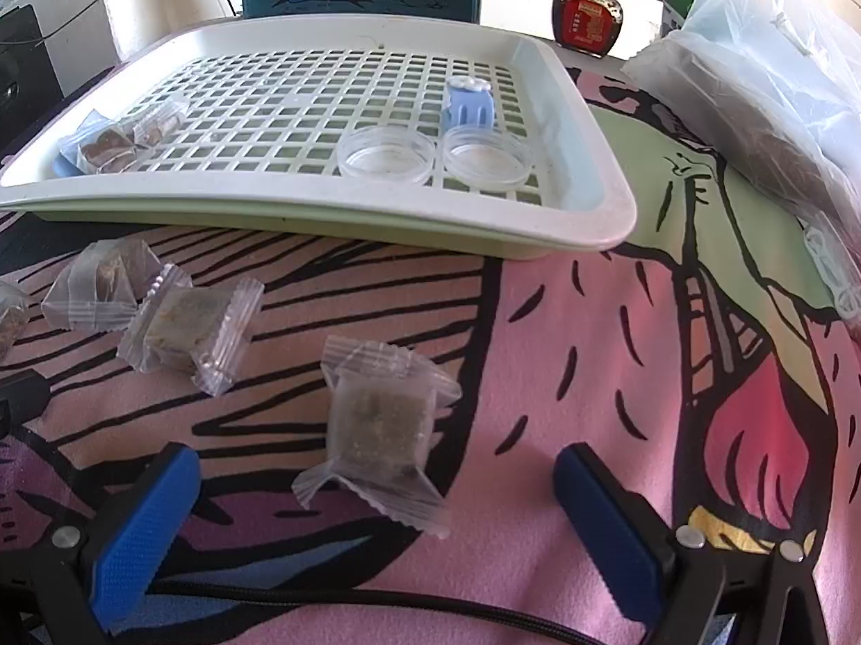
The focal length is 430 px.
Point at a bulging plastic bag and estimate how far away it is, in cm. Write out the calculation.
Position in the image: (388, 391)
Endpoints: (371, 504), (406, 349)
Apparent span = √((406 − 371)² + (504 − 349)²) = 159 px
True span ≈ 4.4 cm
Distance from the camera = focal length × true span / apparent span = 430 × 4.4 / 159 = 11.9 cm
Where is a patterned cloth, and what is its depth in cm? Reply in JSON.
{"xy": [696, 353], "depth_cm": 13.2}
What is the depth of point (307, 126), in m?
0.204
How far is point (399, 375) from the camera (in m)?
0.115
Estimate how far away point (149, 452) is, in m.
0.114
